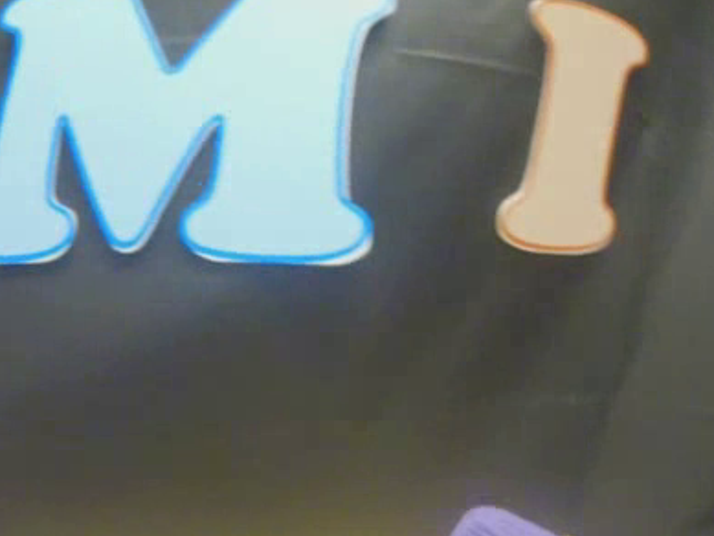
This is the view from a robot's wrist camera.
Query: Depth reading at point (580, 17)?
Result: 50.6 centimeters
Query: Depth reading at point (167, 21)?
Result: 43.2 centimeters
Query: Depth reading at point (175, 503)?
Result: 46.5 centimeters
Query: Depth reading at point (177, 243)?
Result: 44.5 centimeters
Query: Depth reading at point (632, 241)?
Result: 56.2 centimeters
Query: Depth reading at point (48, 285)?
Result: 42.8 centimeters
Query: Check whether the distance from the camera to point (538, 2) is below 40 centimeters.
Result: Nope
